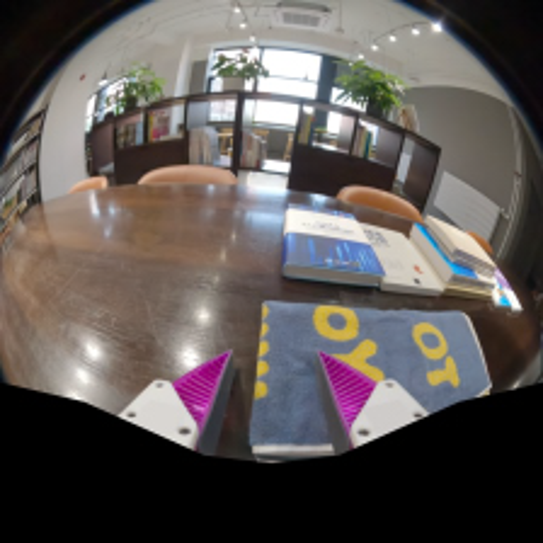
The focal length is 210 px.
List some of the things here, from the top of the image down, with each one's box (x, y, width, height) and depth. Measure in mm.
orange chair: [138, 165, 100, 19], 646 mm
orange chair: [337, 187, 87, 36], 667 mm
blue and white book: [284, 208, 101, 78], 322 mm
cream book: [361, 223, 83, 73], 324 mm

